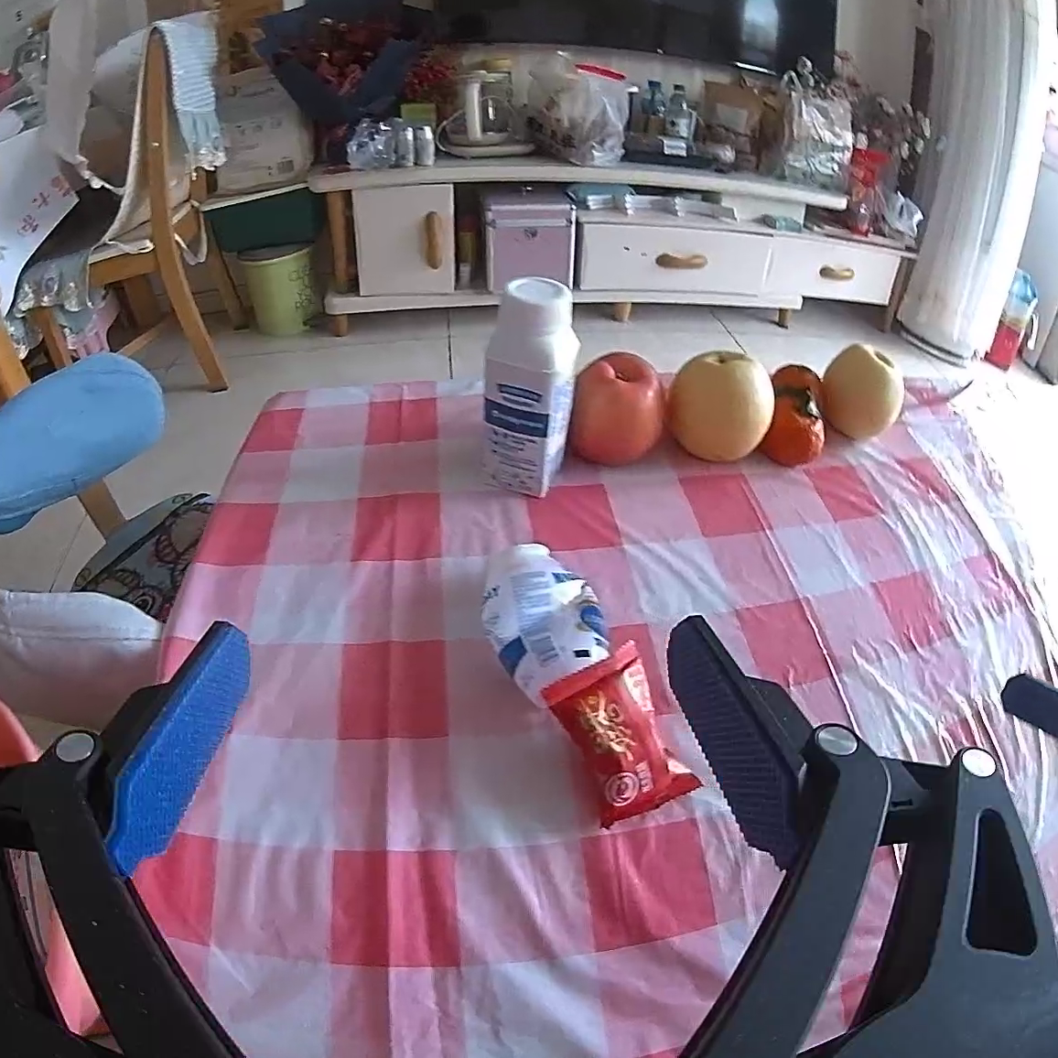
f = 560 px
The pink bin at [533, 221] stays put; to reach it, must the white bottle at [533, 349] move farther from the camera or closer to it?
[A] farther [B] closer
[A] farther
Relative to the apple at [620, 391], where is the red foil snack packet at [604, 705] along the camera's left/right, up/down and forward/back axes?
[A] 4 cm to the left, 15 cm up, 13 cm back [B] 4 cm to the right, 15 cm up, 13 cm back [C] 4 cm to the left, 15 cm down, 13 cm back [D] 4 cm to the right, 15 cm down, 13 cm back
[C] 4 cm to the left, 15 cm down, 13 cm back
Regarding the picture, is the pink bin at [533, 221] down or up from the apple?
[A] up [B] down
[A] up
Up or down in the image: which way must the red foil snack packet move to reach the white bottle?
[A] up [B] down
[A] up
Is the width of the white bottle smaller than 9 cm?
[A] No [B] Yes
[B] Yes
